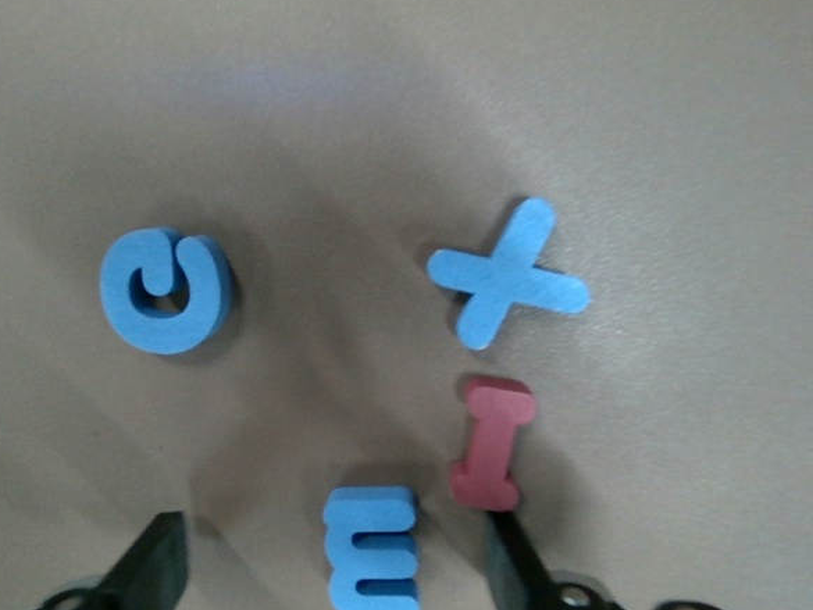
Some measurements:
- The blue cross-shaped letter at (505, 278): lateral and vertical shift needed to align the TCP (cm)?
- 4.2 centimetres to the right, then 7.5 centimetres up
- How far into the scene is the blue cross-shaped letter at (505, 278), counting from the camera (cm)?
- approx. 12.5 centimetres
